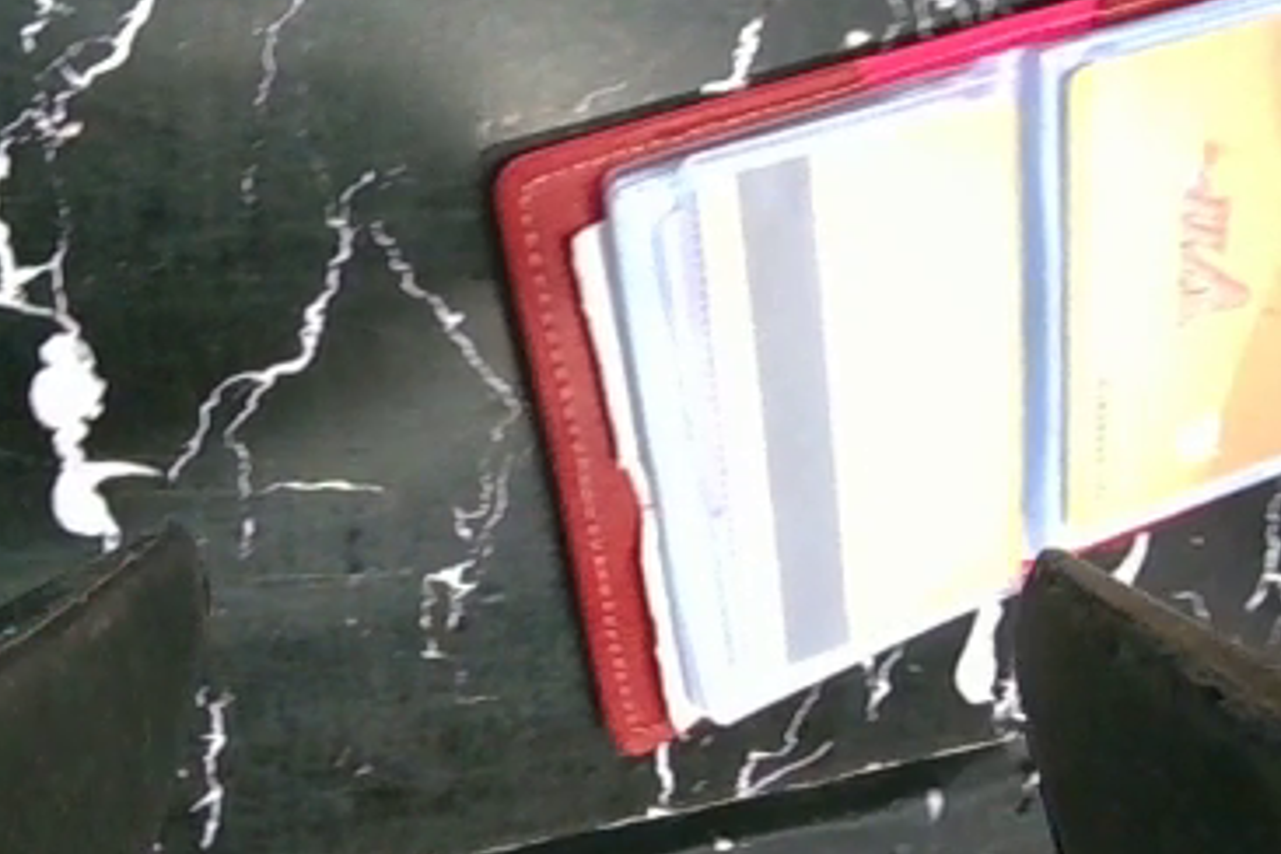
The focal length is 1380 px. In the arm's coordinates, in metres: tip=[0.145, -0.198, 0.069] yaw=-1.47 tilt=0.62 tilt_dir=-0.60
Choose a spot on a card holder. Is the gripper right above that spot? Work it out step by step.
Card holder: at (579, 425)
Spot straight below the gripper: (444, 391)
Gap right in the image ≈ 0.018 m
Gap up in the image ≈ -0.006 m
Image right, in the arm's axes = (cos(yaw), sin(yaw)) = (cos(-1.47), sin(-1.47)) = (0.101, -0.995)
Image up, in the arm's axes = (-sin(yaw), cos(yaw)) = (0.995, 0.101)
Move = gap right × image right + gap up × image up = 0.018 × (0.101, -0.995) + (-0.006) × (0.995, 0.101) = (-0.004, -0.019) m
New position = tip + move = (0.145, -0.198) + (-0.004, -0.019) = (0.141, -0.217) m
Distance to move = √((-0.004)² + (-0.019)²) = 0.019 m
Lined up (within 0.02 m)? 0.019 < 0.02, so yes
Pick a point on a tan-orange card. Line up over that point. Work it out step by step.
Tan-orange card: at (1202, 271)
Spot straight below the gripper: (444, 391)
Gap right in the image ≈ 0.130 m
Gap up in the image ≈ 0.004 m
Image right, in the arm's axes = (cos(yaw), sin(yaw)) = (cos(-1.47), sin(-1.47)) = (0.101, -0.995)
Image up, in the arm's axes = (-sin(yaw), cos(yaw)) = (0.995, 0.101)
Move = gap right × image right + gap up × image up = 0.130 × (0.101, -0.995) + 0.004 × (0.995, 0.101) = (0.017, -0.129) m
New position = tip + move = (0.145, -0.198) + (0.017, -0.129) = (0.162, -0.327) m
Distance to move = √(0.017² + (-0.129)²) = 0.130 m
Lined up before the move (within 0.02 m)? 0.130 ≥ 0.02, so no
